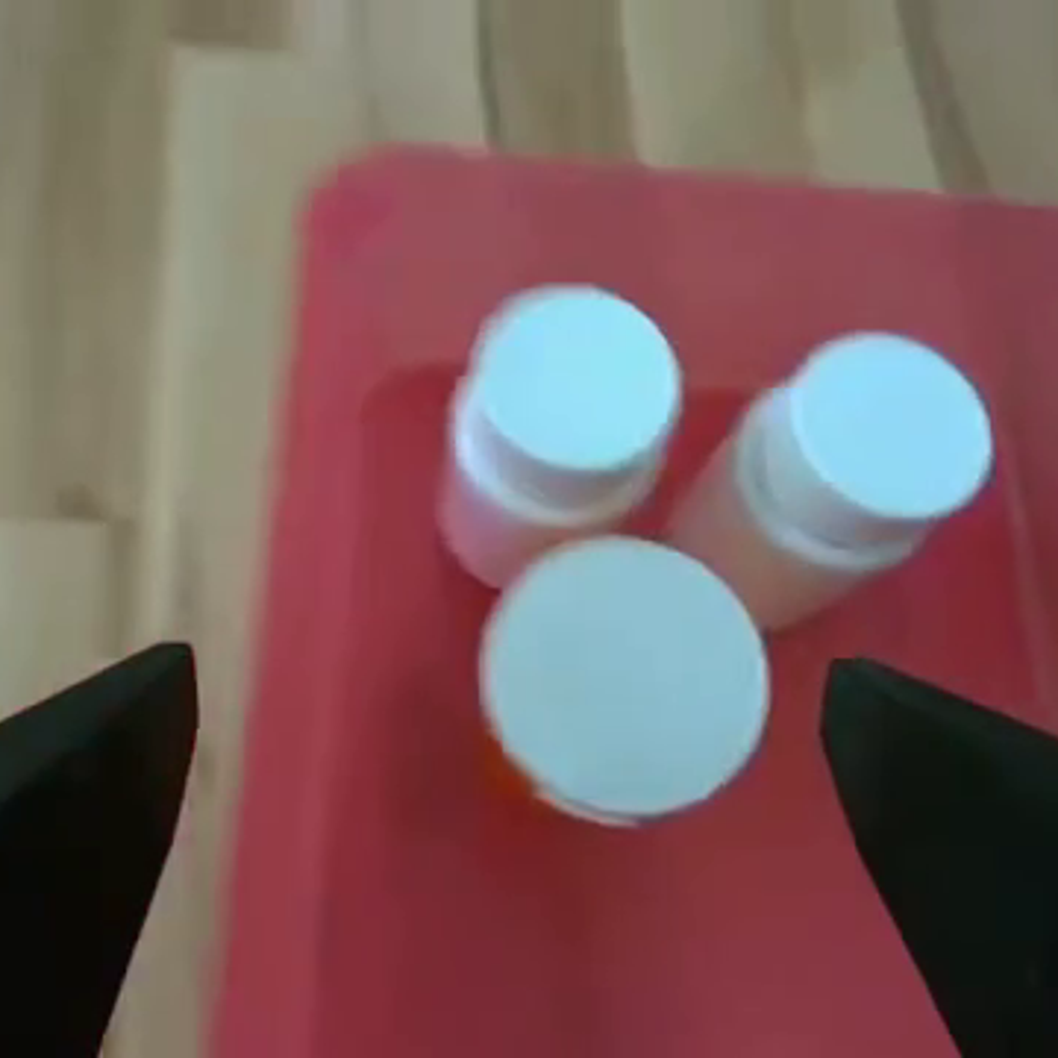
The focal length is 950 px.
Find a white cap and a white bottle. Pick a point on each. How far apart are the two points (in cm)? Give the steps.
White cap: pixel (624, 680), depth ≈ 15.5 cm
White bottle: pixel (853, 459), depth ≈ 16.8 cm
Difference across the image ≈ 5.7 cm
Depth difference = 16.8 - 15.5 = 1.3 cm
Straight-line distance = √(difference across the image² + depth difference²) = √(5.7² + 1.3²) = 5.8 cm
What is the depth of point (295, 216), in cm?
26.6
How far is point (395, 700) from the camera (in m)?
0.221
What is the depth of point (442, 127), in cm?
27.9
